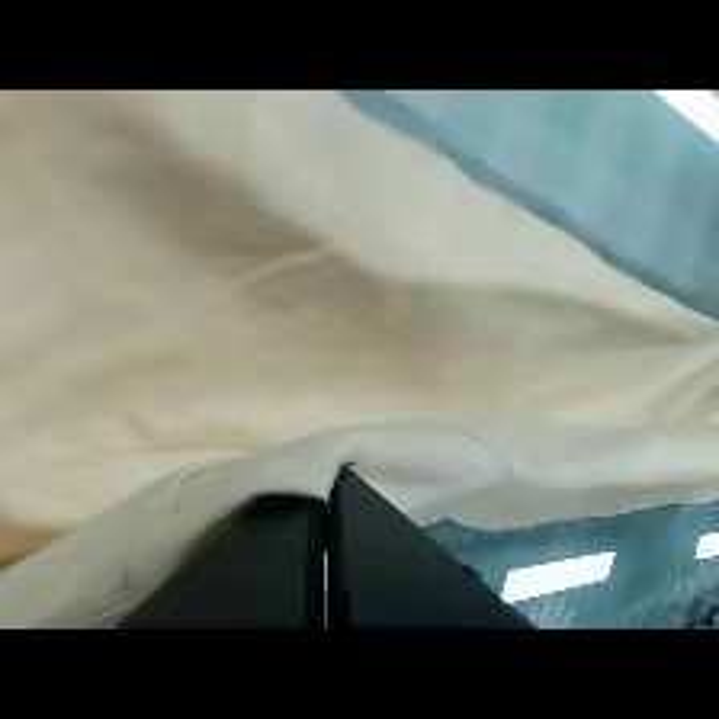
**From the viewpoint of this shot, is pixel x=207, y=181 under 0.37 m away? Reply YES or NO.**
YES

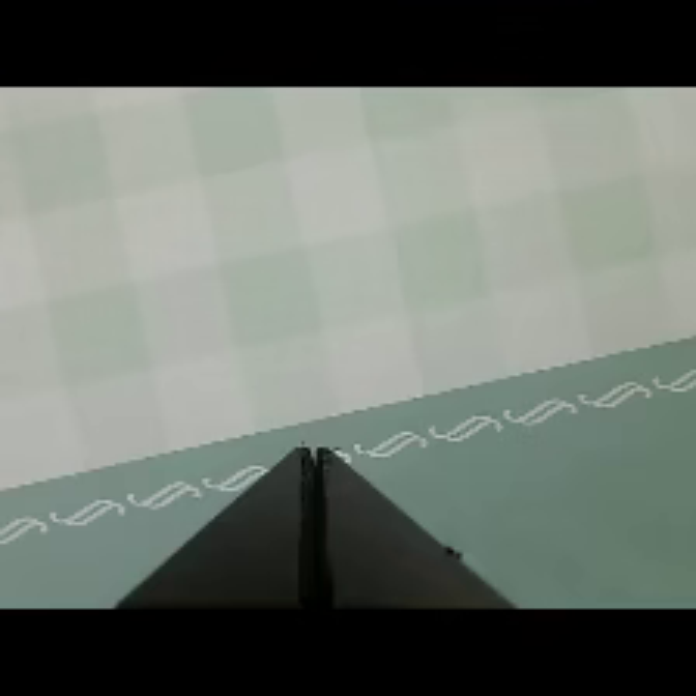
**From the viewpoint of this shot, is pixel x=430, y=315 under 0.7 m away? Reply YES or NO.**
YES

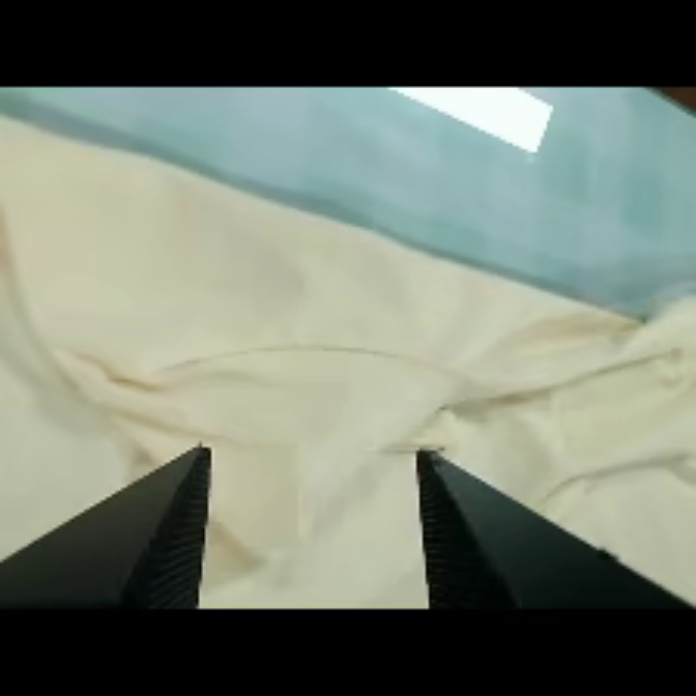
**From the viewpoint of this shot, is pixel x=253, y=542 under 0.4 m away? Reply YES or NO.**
YES

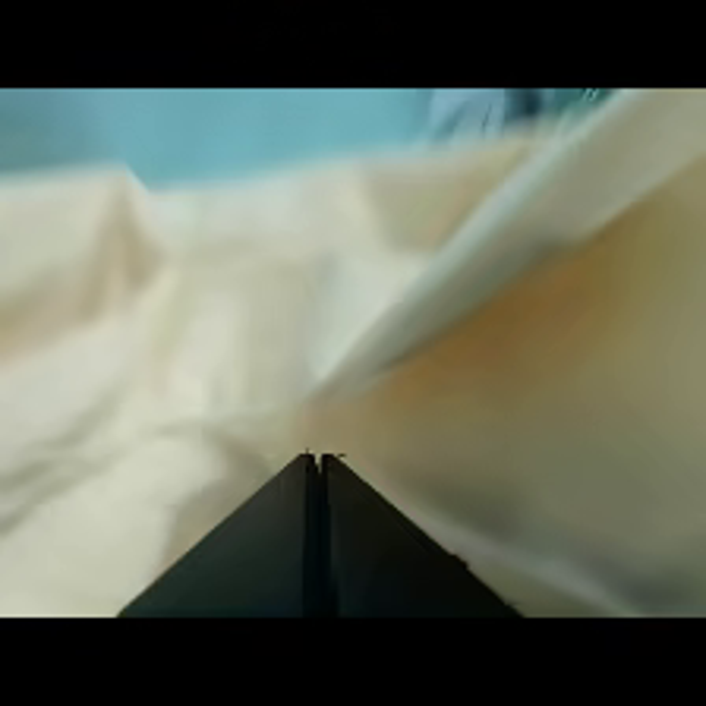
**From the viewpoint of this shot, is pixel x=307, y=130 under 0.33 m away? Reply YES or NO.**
YES

